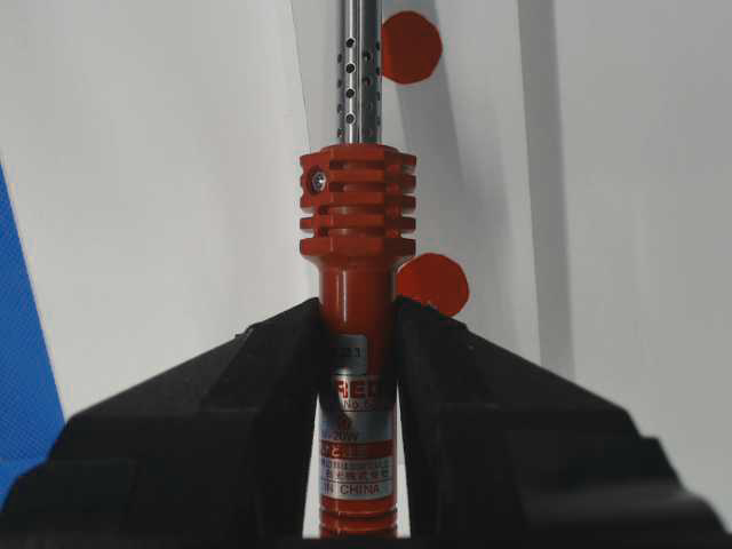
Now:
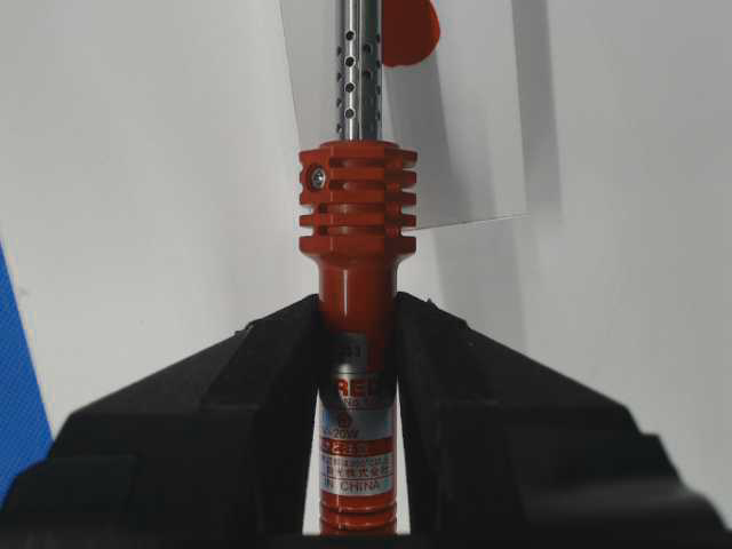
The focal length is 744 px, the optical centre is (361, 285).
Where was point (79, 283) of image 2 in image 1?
hidden
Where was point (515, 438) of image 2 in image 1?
on the gripper
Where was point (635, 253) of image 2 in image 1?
hidden
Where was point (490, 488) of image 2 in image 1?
on the gripper
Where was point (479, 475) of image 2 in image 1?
on the gripper
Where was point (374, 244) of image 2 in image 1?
moved
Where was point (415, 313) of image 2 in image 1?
on the gripper
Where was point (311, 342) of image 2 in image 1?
on the gripper
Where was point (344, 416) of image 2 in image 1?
moved
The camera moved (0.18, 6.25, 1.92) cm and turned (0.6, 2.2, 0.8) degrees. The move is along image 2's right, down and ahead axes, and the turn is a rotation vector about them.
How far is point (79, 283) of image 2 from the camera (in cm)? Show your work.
Match in image 1: hidden, so can't triangulate
Depth ≈ 20.3 cm
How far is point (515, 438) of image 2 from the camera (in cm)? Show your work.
Match in image 1: it moves with the camera, so can't triangulate
Depth ≈ 7.9 cm
